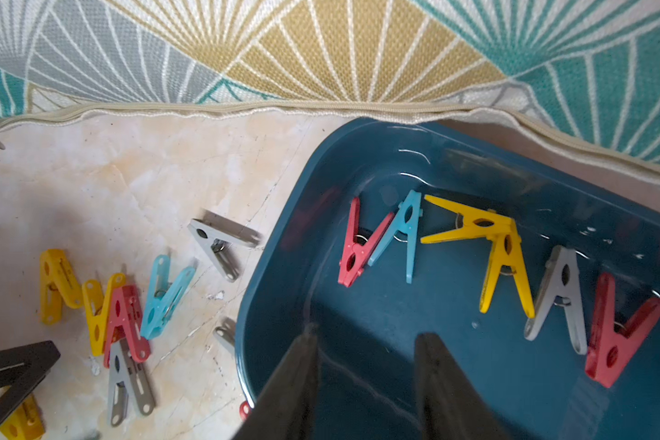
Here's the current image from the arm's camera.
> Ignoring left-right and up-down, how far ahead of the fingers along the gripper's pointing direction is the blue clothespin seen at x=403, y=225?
11.2 cm.
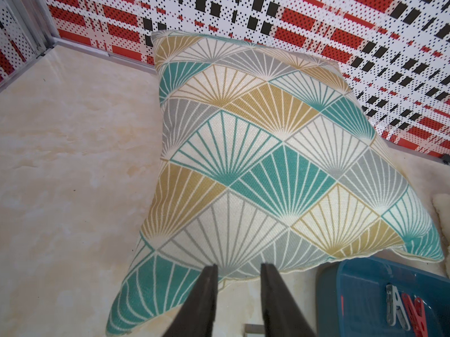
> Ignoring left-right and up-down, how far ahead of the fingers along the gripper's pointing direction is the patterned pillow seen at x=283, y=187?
9.9 cm.
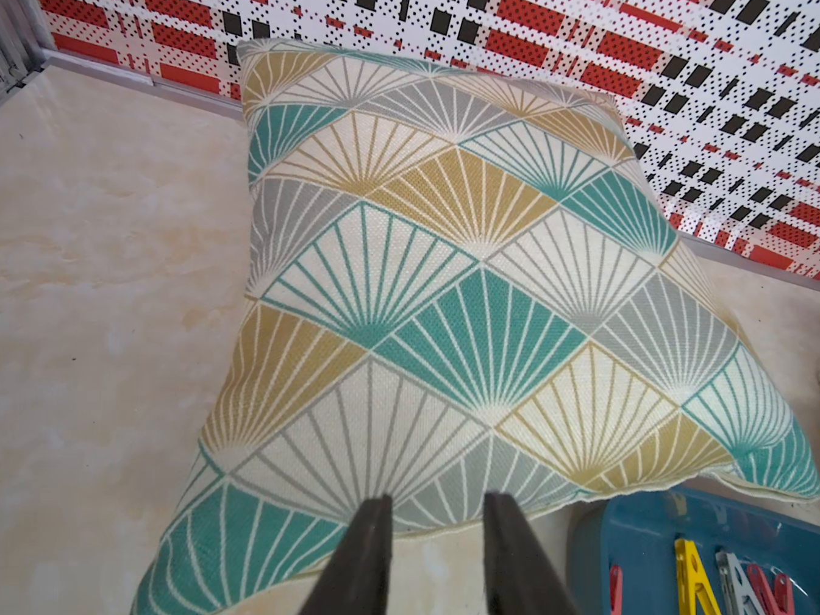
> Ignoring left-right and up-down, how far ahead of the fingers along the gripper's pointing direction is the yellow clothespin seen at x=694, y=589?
12.2 cm.
